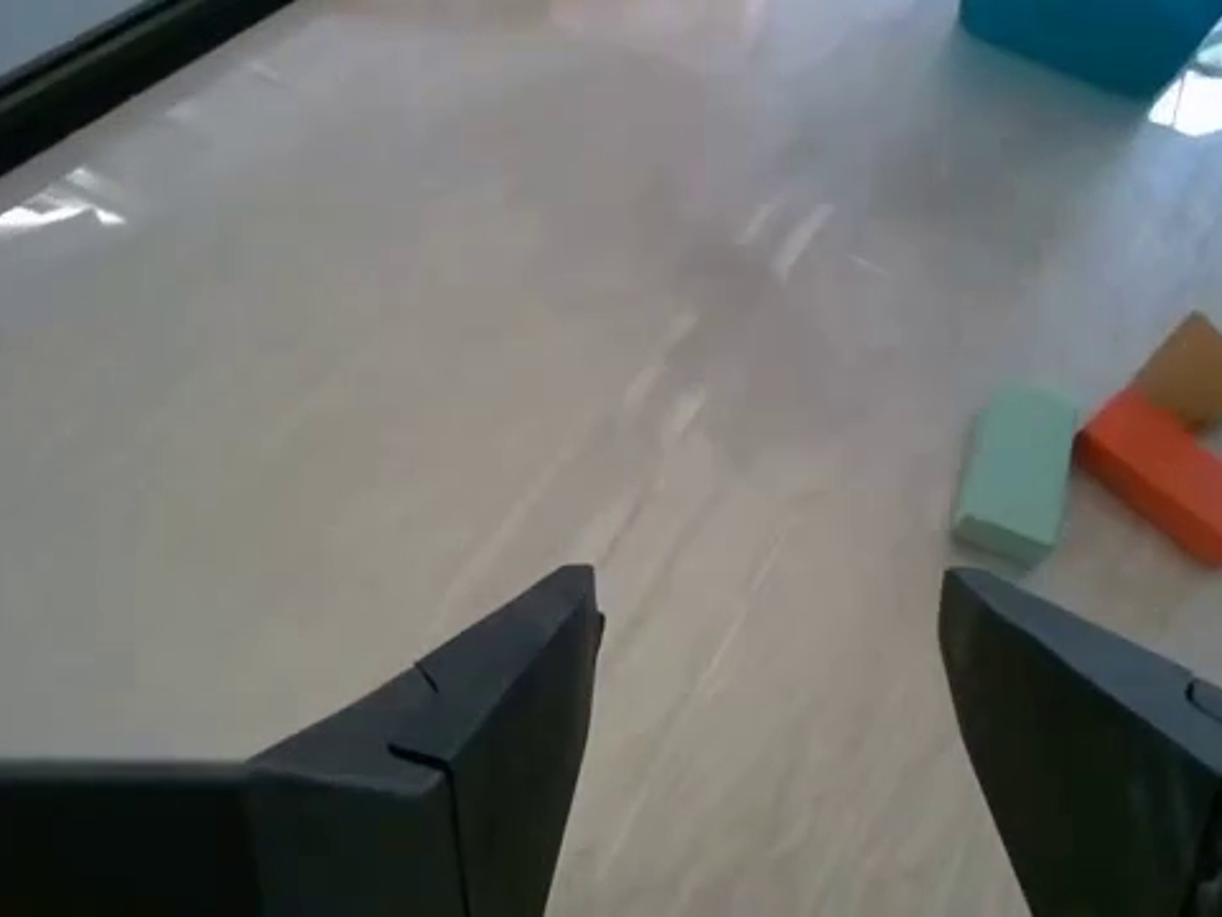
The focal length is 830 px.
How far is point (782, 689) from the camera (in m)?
0.23
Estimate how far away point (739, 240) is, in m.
0.33
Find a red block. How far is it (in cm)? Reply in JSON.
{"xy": [1174, 480], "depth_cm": 26.5}
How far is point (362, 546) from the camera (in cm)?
24.7
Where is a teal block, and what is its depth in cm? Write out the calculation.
Location: (1019, 472)
Edge pixels: (963, 465), (1065, 486)
Size in pixels = √((1065 − 963)² + (486 − 465)²) = 104 px
True size ≈ 3.2 cm
Depth = focal length × true size ÷ size in pixels = 830 × 3.2 ÷ 104 = 25.5 cm
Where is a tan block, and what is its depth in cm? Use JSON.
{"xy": [1195, 375], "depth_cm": 27.6}
